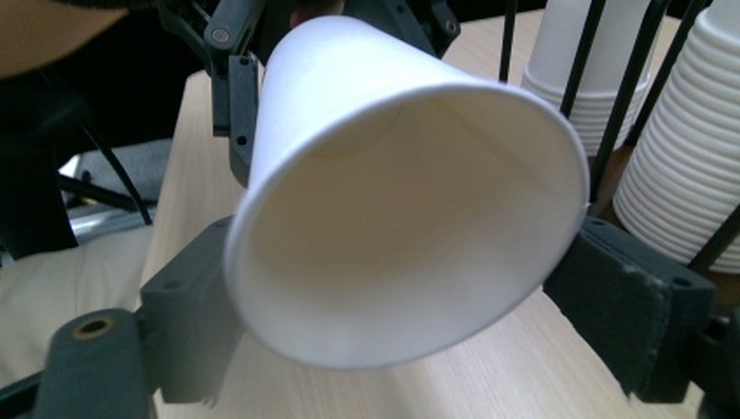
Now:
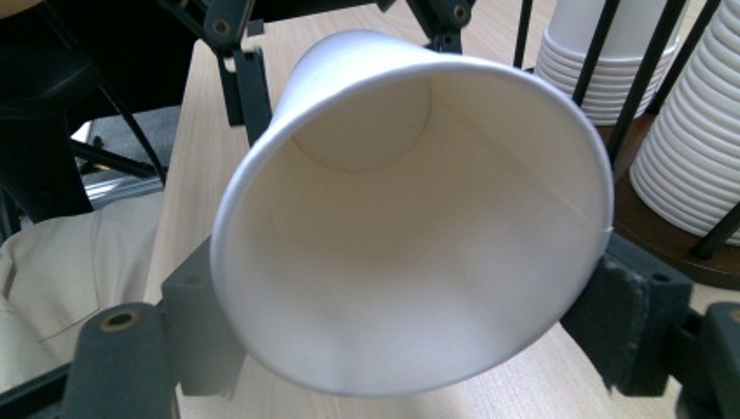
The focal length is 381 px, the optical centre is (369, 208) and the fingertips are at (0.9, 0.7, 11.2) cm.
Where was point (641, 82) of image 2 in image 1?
[617, 116]
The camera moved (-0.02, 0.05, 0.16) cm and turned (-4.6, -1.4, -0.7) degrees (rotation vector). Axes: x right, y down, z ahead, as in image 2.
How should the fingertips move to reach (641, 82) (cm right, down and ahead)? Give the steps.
Match in image 1: (617, 116)
Lens distortion: small
Without the rotation = (617, 116) rotated by (4.6, 1.4, 0.7) degrees = (638, 84)
Parallax in x = 638 - 641 = -3 px, too small to triangulate
Depth ≈ 17.7 cm
Right of the camera ≈ 12.8 cm
Down from the camera ≈ -5.9 cm
Offset = (right, down, depth) - fingertips = (12.8, -5.9, 17.7) - (0.9, 0.7, 11.2) = (11.9, -6.6, 6.5) cm
Would closing now pinch that exact spot? no
